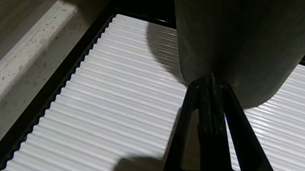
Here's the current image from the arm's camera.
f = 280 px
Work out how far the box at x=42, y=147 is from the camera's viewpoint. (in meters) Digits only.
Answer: 0.140
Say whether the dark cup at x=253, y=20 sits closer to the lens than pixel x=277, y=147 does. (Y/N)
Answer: Y.
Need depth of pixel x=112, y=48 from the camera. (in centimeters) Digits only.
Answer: 17.8
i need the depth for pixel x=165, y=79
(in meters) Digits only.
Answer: 0.164
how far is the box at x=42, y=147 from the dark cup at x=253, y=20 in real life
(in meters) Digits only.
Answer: 0.114
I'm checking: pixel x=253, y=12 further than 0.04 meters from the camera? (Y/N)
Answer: Y.
